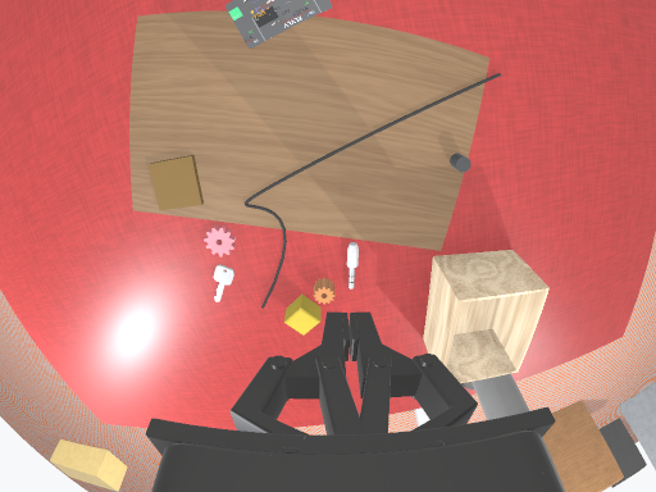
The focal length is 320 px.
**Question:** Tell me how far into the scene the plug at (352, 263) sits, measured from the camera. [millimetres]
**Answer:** 343 millimetres

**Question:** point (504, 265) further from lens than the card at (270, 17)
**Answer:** yes

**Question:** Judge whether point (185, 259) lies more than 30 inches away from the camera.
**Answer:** no

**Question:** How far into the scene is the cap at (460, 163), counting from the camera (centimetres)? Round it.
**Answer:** 29 centimetres

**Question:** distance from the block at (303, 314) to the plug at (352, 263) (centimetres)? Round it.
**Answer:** 8 centimetres

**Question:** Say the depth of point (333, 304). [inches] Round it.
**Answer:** 15 inches

